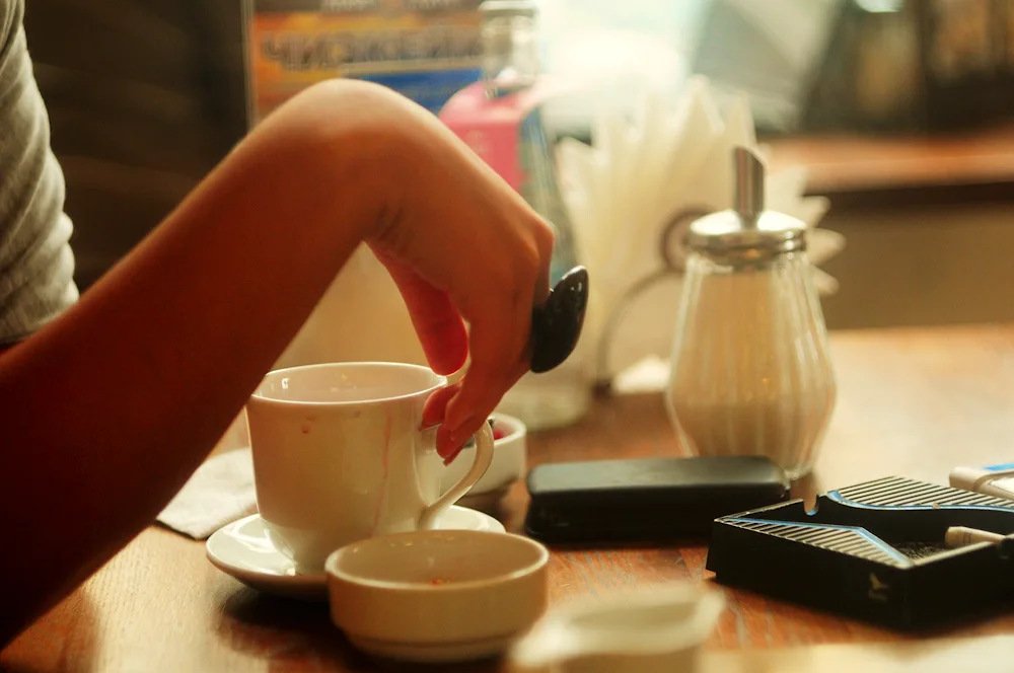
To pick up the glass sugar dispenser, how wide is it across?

3.2 inches

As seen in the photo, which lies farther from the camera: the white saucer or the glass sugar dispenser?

the glass sugar dispenser

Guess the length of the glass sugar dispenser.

6.5 inches

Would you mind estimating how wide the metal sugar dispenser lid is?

2.4 inches

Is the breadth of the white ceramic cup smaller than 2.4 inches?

no

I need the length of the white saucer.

5.1 inches

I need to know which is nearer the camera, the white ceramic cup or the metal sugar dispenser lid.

the white ceramic cup

